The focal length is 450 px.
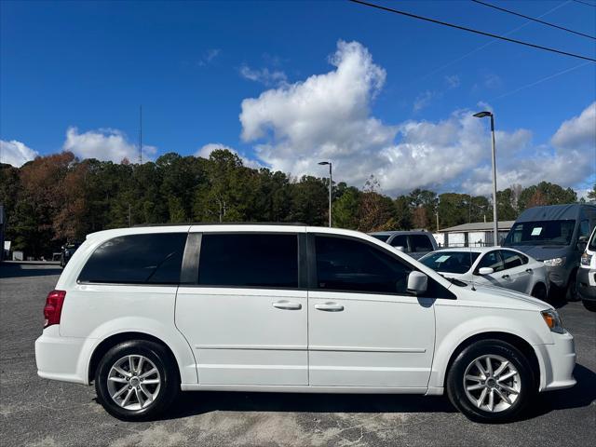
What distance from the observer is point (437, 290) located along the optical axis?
4.25 m

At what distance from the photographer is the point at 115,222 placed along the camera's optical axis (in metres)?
74.6

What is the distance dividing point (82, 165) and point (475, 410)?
7606 cm

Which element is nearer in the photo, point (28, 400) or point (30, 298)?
point (28, 400)

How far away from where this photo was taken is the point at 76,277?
171 inches

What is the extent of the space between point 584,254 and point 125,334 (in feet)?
31.6

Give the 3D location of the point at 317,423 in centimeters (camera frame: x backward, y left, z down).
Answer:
(-411, -18, 184)

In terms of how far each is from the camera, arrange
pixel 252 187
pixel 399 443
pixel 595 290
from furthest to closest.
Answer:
pixel 252 187 > pixel 595 290 > pixel 399 443

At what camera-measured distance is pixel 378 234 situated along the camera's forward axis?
46.9 ft

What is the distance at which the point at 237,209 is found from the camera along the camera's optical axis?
51312 millimetres

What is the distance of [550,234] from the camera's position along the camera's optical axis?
1261 centimetres

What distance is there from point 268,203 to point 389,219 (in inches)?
1374

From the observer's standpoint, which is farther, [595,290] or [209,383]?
[595,290]

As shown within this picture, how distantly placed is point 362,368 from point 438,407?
105 centimetres

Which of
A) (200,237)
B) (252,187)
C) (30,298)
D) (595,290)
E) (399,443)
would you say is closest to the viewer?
(399,443)

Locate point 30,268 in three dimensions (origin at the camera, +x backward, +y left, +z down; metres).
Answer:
(-29.17, 17.47, 2.95)

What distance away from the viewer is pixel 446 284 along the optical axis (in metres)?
4.32

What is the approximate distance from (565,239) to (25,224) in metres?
63.6

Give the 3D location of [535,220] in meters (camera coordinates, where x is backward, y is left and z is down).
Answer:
(-13.27, -7.03, -0.10)

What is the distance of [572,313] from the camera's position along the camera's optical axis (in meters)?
9.87

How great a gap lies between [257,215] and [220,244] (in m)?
54.4

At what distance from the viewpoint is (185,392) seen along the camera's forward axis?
499 centimetres

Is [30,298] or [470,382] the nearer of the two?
[470,382]
